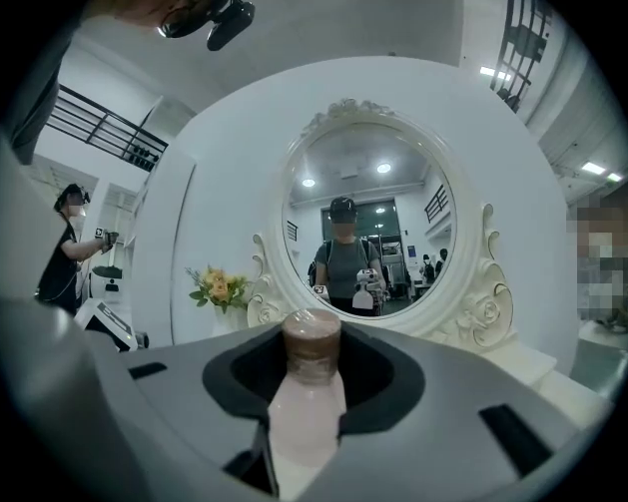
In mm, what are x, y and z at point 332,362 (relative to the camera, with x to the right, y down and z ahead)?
(13, 74, 86)

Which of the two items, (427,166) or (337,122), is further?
(337,122)

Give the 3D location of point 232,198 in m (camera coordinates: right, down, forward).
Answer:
(-0.329, -0.213, 0.544)

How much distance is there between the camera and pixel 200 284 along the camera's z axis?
366 mm

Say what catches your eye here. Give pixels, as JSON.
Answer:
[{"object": "small container", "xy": [307, 416]}]

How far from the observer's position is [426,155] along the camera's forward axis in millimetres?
303

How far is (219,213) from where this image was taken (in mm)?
569

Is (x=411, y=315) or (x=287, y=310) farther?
(x=287, y=310)

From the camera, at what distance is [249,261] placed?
439 mm

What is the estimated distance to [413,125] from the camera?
0.936 feet

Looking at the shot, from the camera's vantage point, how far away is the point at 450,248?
0.872ft

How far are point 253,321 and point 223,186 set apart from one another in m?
0.594

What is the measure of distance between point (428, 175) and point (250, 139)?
0.740 metres

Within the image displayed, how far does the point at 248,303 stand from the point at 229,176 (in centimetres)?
56.5

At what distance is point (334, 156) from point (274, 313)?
18.91 inches

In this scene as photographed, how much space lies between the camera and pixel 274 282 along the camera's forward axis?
36.8 cm

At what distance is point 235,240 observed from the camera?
489 mm

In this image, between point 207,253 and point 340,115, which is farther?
point 207,253
